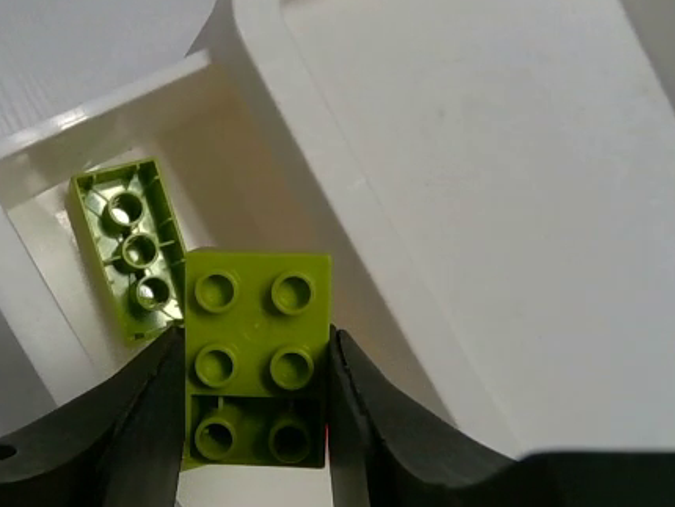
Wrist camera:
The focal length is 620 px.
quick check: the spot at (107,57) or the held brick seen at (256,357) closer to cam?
The nearer one is the held brick seen at (256,357).
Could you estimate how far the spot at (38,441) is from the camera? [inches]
Estimated at 3.0 inches.
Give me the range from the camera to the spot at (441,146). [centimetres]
Depth: 21.8 centimetres.
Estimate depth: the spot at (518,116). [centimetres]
Approximately 23.6 centimetres.
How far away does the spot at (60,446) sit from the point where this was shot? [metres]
Estimated at 0.074 metres.
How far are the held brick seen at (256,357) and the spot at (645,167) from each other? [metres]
About 0.204 metres, straight-line.
